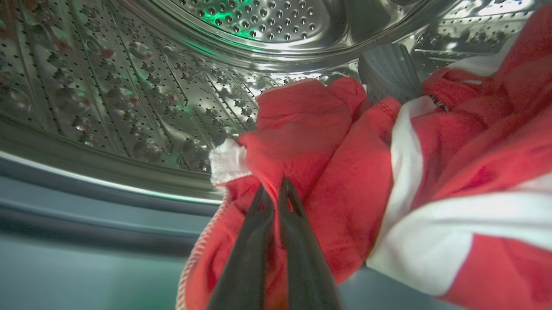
further back: the spot at pixel <139, 212> or the spot at pixel <58, 261> - the spot at pixel <139, 212>
the spot at pixel <166, 274> depth estimate - 12 cm
the spot at pixel <58, 261> → the spot at pixel <127, 201> length - 4 cm
camera depth of the spot at pixel <97, 203> - 12 cm
the spot at pixel <97, 203> / the spot at pixel <139, 212> distance - 2 cm
viewer distance to the spot at pixel <127, 201> - 13 cm
